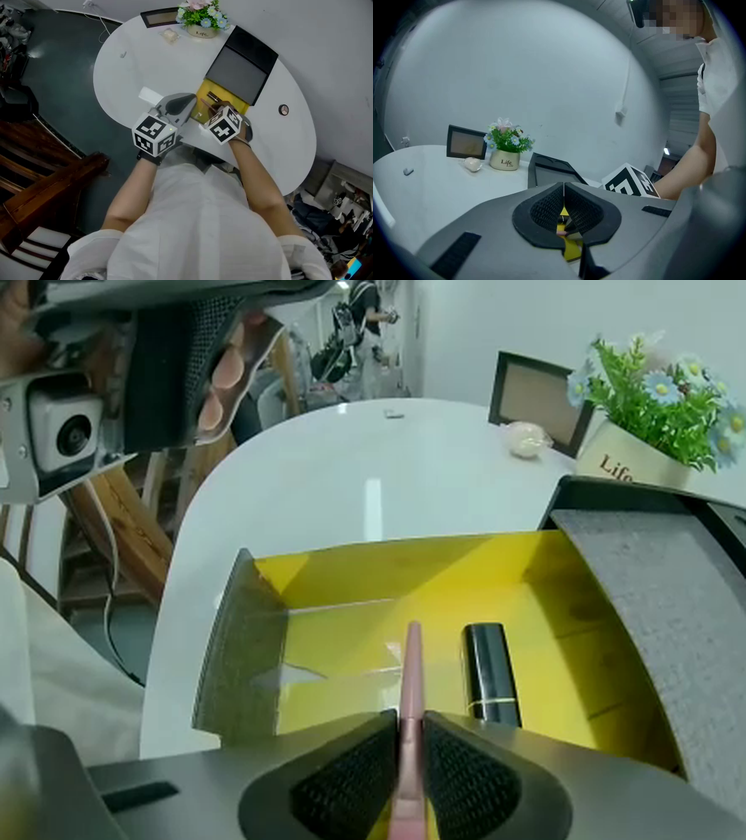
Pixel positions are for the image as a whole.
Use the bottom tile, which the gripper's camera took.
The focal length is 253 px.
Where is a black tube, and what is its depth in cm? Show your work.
Position in the image: (491, 668)
Edges: (465, 679), (512, 672)
Size in pixels = sqrt((512 - 465)^2 + (679 - 672)^2) = 48 px
Actual size: about 2.1 cm
Depth = focal length * actual size / size in pixels = 253 * 2.1 / 48 = 11.1 cm
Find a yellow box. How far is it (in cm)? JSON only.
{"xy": [366, 575], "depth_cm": 13.4}
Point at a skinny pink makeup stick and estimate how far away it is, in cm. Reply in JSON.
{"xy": [411, 661], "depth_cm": 12.3}
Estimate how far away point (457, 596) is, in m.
0.15
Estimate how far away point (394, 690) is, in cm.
12.2
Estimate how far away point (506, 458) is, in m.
0.28
